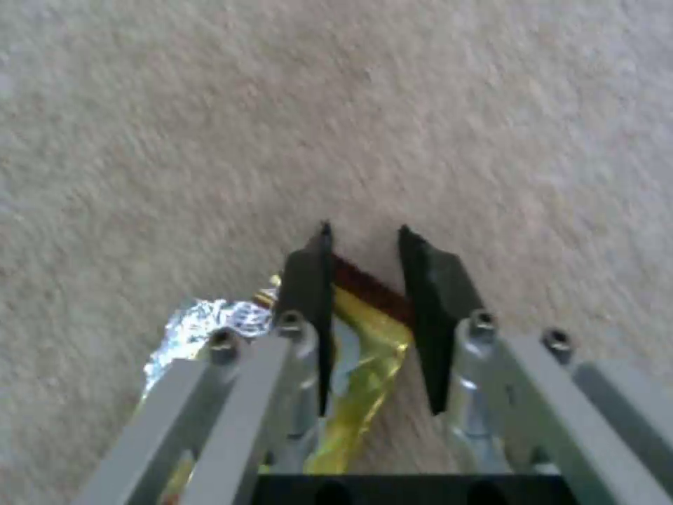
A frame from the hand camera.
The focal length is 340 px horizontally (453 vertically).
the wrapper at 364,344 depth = 12 cm
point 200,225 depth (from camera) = 13 cm
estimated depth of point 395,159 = 13 cm
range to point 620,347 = 13 cm
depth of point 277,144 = 13 cm
